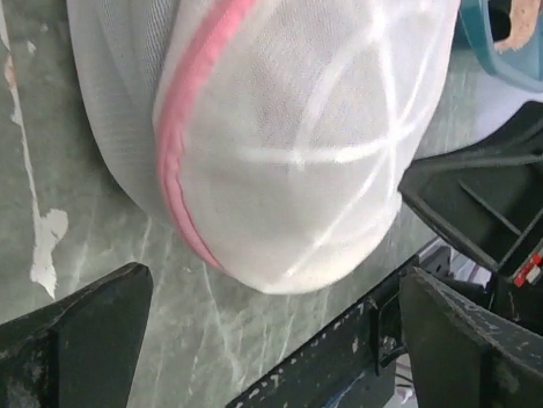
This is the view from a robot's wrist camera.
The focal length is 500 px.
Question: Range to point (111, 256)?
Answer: Somewhere near 8.5 inches.

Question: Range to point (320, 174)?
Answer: Somewhere near 6.2 inches.

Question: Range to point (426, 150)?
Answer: Somewhere near 20.1 inches.

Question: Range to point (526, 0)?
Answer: Somewhere near 21.4 inches.

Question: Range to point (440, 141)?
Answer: Somewhere near 21.4 inches.

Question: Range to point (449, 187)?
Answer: Somewhere near 10.1 inches.

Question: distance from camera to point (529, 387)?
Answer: Roughly 2.6 inches.

